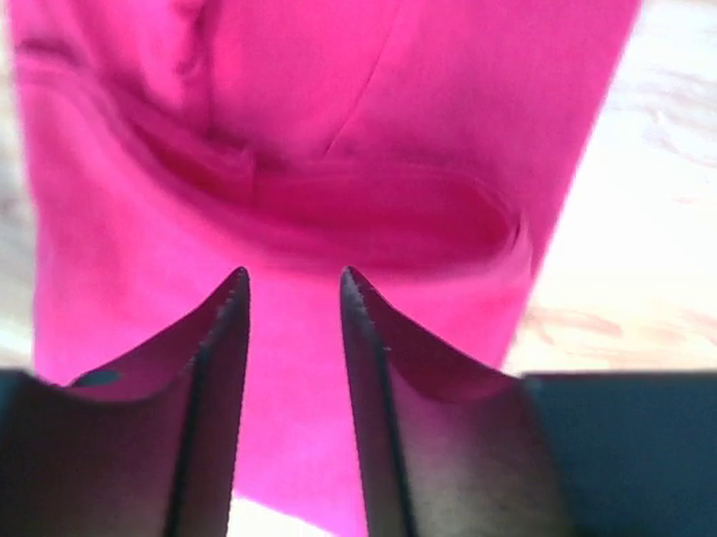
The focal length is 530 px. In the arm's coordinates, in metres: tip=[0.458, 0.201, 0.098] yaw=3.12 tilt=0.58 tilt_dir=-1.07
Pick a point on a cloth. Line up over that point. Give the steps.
Cloth: at (294, 83)
Going straight down, the gripper lands at: (344, 209)
Offset right in the image ~ -0.020 m
Offset up in the image ~ 0.046 m
Image right, in the arm's axes = (cos(yaw), sin(yaw)) = (cos(3.12), sin(3.12)) = (-1.000, 0.022)
Image up, in the arm's axes = (-sin(yaw), cos(yaw)) = (-0.022, -1.000)
Move = offset right * image right + offset up * image up = -0.020 * (-1.000, 0.022) + 0.046 * (-0.022, -1.000) = (0.019, -0.046) m
Target = tip + move = (0.458, 0.201) + (0.019, -0.046) = (0.477, 0.155) m
Distance to move = sqrt(0.019**2 + (-0.046)**2) = 0.050 m
Lined up already (within 0.02 m)? 0.050 >= 0.02, so no
